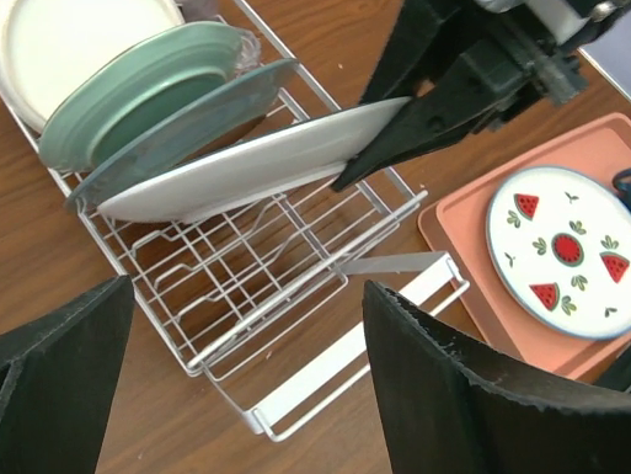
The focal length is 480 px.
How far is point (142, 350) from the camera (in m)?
0.474
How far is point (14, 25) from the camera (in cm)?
40.8
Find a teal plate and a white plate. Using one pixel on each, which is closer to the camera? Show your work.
Teal plate: at (181, 64), depth ≈ 34.8 cm
White plate: at (568, 249), depth ≈ 55.4 cm
Comparison: 34.8 < 55.4
Closer to the camera: teal plate
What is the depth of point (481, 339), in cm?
52.6
